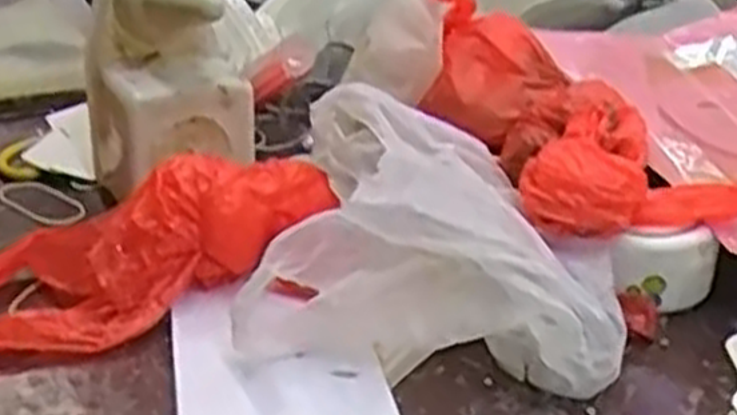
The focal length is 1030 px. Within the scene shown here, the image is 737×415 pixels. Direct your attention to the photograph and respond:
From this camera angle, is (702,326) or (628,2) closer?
(702,326)

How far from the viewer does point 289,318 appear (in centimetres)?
63.8

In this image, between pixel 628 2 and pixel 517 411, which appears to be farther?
pixel 628 2

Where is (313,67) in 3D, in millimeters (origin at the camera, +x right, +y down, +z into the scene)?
(-51, -130, 956)

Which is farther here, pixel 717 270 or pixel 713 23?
pixel 713 23

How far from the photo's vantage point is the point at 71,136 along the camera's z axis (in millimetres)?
931

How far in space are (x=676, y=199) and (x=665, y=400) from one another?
0.148 meters

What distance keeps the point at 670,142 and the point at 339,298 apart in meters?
0.294

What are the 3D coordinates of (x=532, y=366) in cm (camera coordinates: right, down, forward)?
(9.8, 9.6, 63.2)

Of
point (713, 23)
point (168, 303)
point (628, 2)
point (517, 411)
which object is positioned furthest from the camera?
point (628, 2)

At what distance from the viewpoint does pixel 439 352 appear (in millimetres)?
665

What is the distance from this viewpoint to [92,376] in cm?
64.3

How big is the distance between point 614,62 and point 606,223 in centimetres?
24.7

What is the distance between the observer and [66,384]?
0.639 metres

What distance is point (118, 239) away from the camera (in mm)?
698

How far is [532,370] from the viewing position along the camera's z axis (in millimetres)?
632

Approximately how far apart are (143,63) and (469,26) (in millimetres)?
266

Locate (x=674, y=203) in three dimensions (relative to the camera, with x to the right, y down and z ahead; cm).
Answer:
(20.7, -0.3, 71.2)

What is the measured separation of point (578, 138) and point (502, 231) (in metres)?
0.120

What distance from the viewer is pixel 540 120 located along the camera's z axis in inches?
30.22

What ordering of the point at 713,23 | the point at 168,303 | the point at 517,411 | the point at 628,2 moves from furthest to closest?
the point at 628,2 → the point at 713,23 → the point at 168,303 → the point at 517,411

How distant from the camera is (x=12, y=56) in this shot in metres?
1.150

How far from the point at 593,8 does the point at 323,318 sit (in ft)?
1.789
